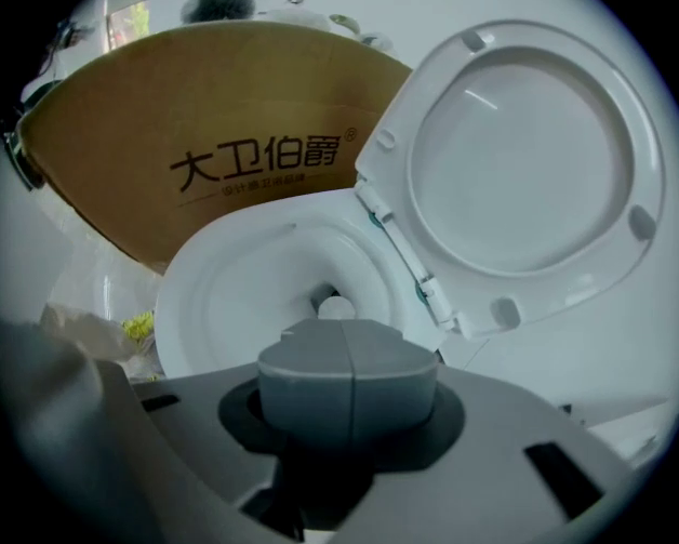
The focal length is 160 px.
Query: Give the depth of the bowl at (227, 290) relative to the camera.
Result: about 26 cm
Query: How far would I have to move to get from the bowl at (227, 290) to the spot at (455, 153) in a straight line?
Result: about 40 cm
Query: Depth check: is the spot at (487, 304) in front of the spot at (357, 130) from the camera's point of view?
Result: yes
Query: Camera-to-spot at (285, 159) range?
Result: about 29 cm
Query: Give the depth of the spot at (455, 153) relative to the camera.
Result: about 15 cm
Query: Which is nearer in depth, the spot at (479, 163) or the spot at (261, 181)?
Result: the spot at (479, 163)
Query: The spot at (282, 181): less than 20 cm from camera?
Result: no
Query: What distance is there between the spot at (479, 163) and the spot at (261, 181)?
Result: about 38 cm
